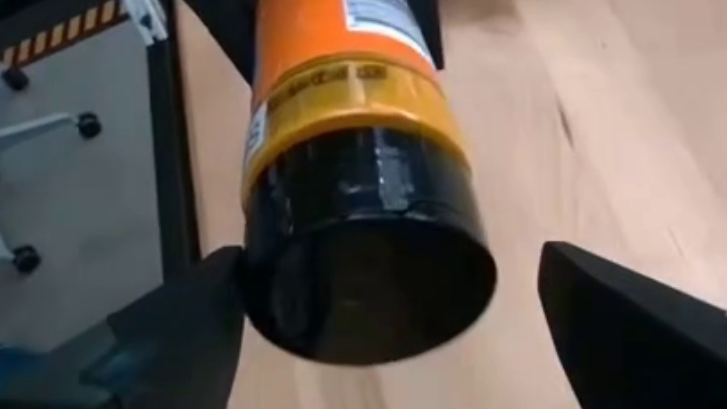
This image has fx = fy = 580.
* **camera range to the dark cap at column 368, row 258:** 9.6 cm
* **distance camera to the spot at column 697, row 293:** 28.7 cm
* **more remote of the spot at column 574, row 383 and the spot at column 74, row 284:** the spot at column 74, row 284
